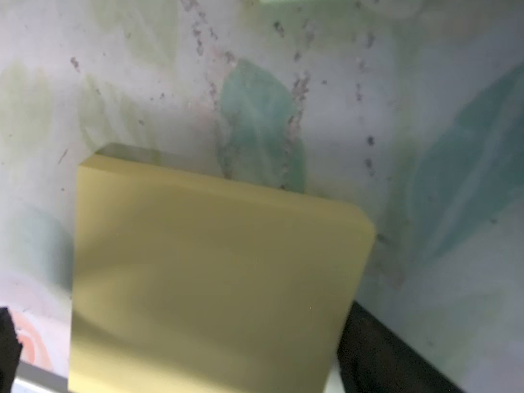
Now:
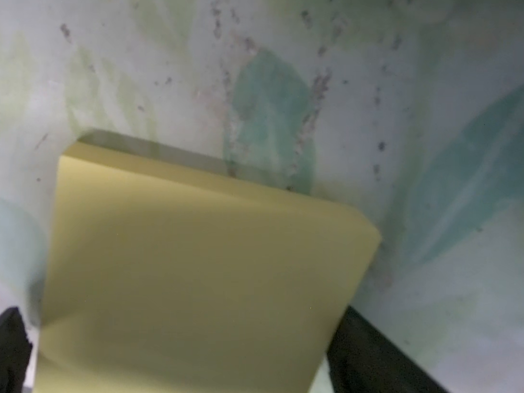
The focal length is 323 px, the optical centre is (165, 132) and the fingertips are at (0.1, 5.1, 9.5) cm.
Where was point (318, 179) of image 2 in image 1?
[310, 176]
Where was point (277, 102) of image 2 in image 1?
[261, 107]
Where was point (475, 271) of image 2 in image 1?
[495, 266]
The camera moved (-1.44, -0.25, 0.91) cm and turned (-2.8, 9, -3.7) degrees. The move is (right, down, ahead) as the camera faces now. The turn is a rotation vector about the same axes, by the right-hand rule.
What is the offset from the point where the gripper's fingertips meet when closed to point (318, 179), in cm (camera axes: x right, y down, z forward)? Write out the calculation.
Match in image 1: (310, 176)
Lens distortion: small
With the camera's turn undone = (310, 176) rotated by (2.8, -9, 3.7) degrees = (250, 165)
Disparity in x = 250 − 318 = -68 px
Pixels from centre = 250 − 165 = 85 px
Depth = (focal length × move right − pixels from centre × move ahead) ÷ disparity = (323 × (-1.44) − 85 × 0.91) ÷ (-68) = (-465.12 − 77.35) ÷ (-68) = -542.47 ÷ (-68) = 8.0 cm
Right of the camera = (x − centre x) × depth ÷ focal length = (318 − 165) × 8.0 ÷ 323 = 3.8 cm
Down from the camera = (y − centre y) × depth ÷ focal length = (179 − 132) × 8.0 ÷ 323 = 1.2 cm
Offset = (right, down, depth) − fingertips = (3.8, 1.2, 8.0) − (0.1, 5.1, 9.5) = (3.7, -3.9, -1.5) cm
Between the fingers? no
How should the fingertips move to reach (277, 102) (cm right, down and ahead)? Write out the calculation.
Match in image 1: (261, 107)
Lens distortion: small
With the camera's turn undone = (261, 107) rotated by (2.8, -9, 3.7) degrees = (210, 97)
Disparity in x = 210 − 277 = -67 px
Pixels from centre = 210 − 165 = 45 px
Depth = (focal length × move right − pixels from centre × move ahead) ÷ disparity = (323 × (-1.44) − 45 × 0.91) ÷ (-67) = (-465.12 − 40.95) ÷ (-67) = -506.07 ÷ (-67) = 7.6 cm
Right of the camera = (x − centre x) × depth ÷ focal length = (277 − 165) × 7.6 ÷ 323 = 2.6 cm
Down from the camera = (y − centre y) × depth ÷ focal length = (102 − 132) × 7.6 ÷ 323 = -0.7 cm
Offset = (right, down, depth) − fingertips = (2.6, -0.7, 7.6) − (0.1, 5.1, 9.5) = (2.5, -5.8, -1.9) cm
Between the fingers? no
